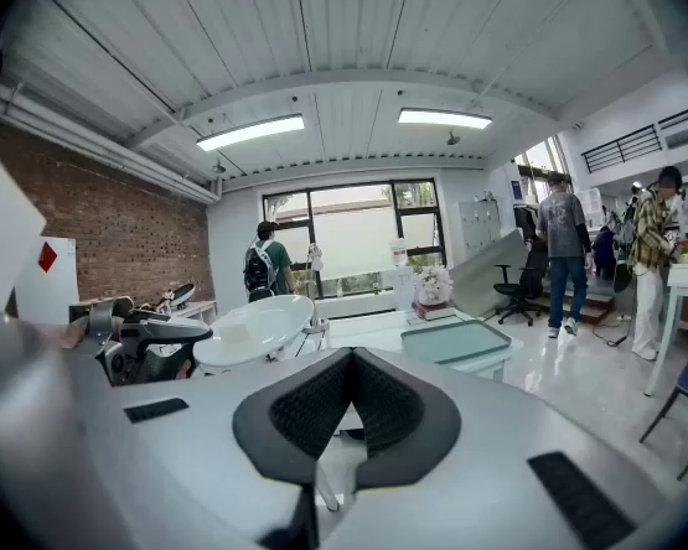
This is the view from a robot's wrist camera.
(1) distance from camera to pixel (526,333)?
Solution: 5.1ft
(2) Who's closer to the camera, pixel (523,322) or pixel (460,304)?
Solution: Pixel (523,322)
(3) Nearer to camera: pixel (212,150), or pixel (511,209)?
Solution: Pixel (212,150)
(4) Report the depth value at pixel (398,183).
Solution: 11.2ft
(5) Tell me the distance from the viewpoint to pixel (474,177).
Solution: 10.1ft
